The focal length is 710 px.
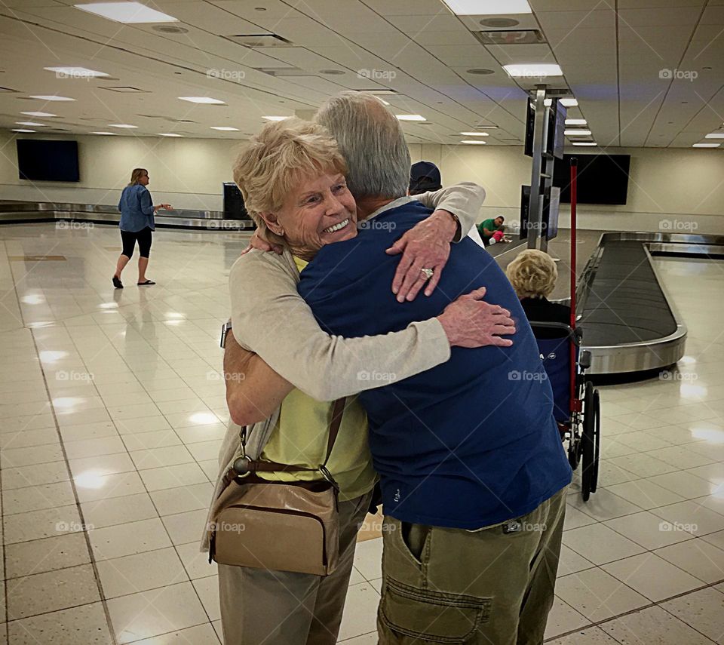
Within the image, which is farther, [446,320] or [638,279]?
[638,279]

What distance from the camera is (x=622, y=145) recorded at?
2458cm

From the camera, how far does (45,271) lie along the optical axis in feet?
42.8

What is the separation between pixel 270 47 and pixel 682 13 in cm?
458

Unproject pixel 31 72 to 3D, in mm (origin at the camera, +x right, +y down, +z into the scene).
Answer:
(-5401, -4077, 11539)

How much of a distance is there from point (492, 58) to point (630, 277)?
5.85 metres

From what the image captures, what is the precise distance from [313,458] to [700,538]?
3044 millimetres

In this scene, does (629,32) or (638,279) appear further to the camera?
(638,279)

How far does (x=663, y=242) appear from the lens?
24453 mm

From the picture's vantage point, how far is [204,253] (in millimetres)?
18203

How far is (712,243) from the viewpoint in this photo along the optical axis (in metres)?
24.1

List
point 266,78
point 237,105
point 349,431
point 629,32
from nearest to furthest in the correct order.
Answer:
point 349,431, point 629,32, point 266,78, point 237,105

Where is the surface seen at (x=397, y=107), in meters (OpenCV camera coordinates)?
(0.74, -4.43, 14.57)

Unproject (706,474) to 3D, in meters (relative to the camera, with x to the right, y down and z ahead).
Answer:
(2.32, 1.03, 4.77)

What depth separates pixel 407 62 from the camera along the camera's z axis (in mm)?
9094

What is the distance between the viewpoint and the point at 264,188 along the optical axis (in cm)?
155

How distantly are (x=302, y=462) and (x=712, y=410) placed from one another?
18.3 ft

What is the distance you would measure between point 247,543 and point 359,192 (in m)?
0.87

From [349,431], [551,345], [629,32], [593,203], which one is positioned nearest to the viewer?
[349,431]

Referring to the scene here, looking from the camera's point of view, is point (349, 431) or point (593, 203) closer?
point (349, 431)

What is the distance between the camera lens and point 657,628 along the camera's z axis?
3027mm

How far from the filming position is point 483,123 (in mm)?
17594

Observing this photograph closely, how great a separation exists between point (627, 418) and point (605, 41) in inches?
155
